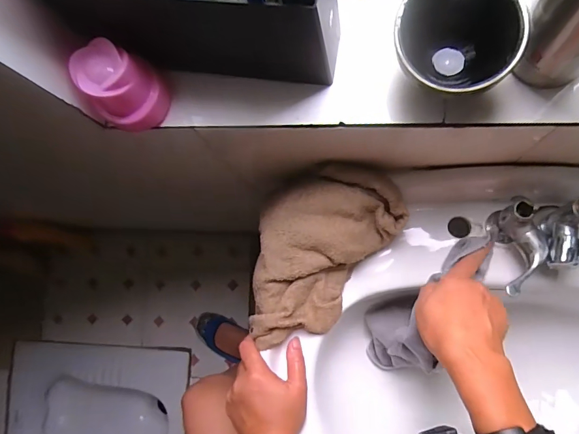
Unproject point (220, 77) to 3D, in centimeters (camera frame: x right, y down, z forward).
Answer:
(-5.6, -11.5, 35.3)

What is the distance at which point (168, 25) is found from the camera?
0.323 m

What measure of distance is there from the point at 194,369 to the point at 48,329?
1.418ft

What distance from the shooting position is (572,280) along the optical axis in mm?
406

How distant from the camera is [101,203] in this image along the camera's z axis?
3.823 ft

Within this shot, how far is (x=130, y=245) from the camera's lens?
115.4 centimetres

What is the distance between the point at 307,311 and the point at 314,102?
228 mm

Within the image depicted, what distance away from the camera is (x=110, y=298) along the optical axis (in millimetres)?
1147

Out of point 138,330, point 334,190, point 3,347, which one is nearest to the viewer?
point 334,190

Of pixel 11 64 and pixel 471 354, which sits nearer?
pixel 11 64

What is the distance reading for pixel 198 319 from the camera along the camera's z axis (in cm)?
107.7

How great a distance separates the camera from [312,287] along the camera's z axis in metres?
0.440

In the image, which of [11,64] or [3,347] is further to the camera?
[3,347]

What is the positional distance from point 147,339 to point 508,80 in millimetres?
1067

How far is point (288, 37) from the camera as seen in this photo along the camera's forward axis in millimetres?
308

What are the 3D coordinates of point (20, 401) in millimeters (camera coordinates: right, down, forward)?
(-763, 532, 1146)

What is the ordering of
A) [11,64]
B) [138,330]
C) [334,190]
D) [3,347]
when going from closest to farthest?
[11,64]
[334,190]
[138,330]
[3,347]

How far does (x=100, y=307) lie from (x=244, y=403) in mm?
877

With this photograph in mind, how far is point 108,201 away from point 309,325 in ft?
3.007

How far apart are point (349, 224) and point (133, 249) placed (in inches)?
35.00

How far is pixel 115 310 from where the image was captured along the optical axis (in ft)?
3.715

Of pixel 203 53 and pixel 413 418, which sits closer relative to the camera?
pixel 203 53

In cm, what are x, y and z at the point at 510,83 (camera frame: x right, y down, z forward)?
(17.3, -10.3, 30.5)
